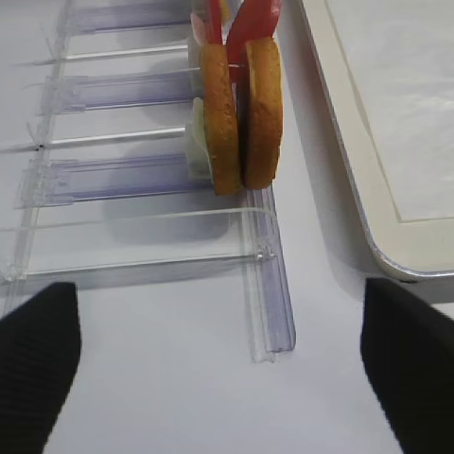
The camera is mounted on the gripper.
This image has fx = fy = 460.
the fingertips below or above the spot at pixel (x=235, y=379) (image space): Above.
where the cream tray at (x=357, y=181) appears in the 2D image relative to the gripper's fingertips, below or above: Above.
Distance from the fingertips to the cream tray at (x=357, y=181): 238 millimetres.
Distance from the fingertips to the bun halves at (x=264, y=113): 161 millimetres.
